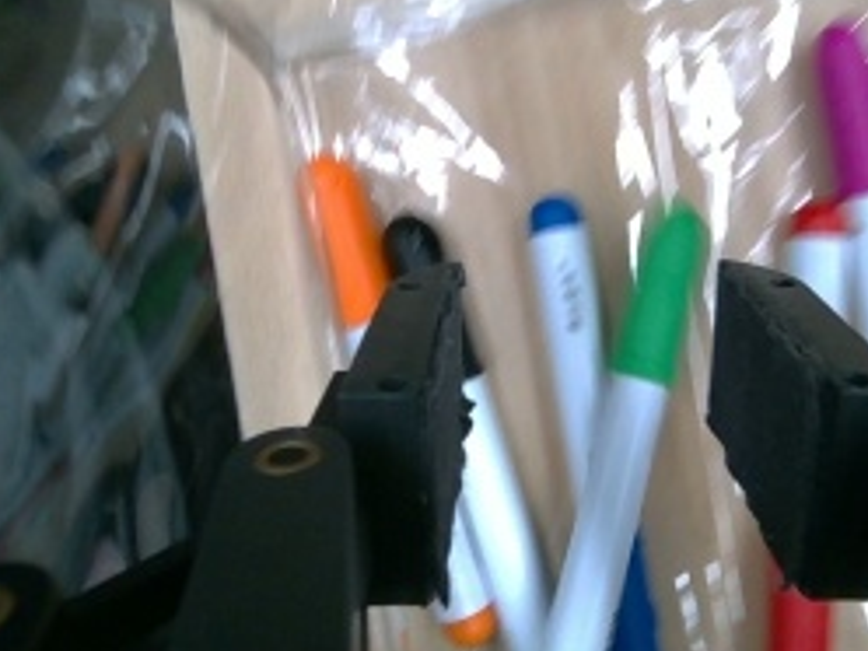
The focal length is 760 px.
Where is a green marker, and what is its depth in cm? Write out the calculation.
Pixel: (652, 341)
Edge pixels: (596, 440), (653, 454)
Apparent span = √((653 - 596)² + (454 - 440)²) = 59 px
Real span ≈ 1.6 cm
Depth = focal length · real span / apparent span = 760 · 1.6 / 59 = 20.6 cm
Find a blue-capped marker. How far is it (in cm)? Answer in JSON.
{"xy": [558, 225], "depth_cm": 19.8}
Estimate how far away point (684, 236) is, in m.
0.202
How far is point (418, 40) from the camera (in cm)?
21.4
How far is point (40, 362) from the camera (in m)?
0.243
